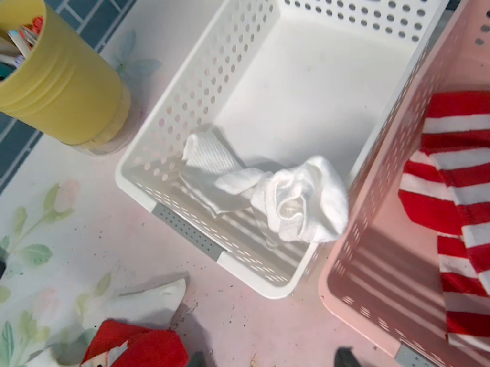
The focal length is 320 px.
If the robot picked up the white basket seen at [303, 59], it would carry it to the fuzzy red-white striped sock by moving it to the right in the frame.
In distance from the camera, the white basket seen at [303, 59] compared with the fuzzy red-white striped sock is farther.
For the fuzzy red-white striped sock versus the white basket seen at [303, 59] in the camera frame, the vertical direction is down.
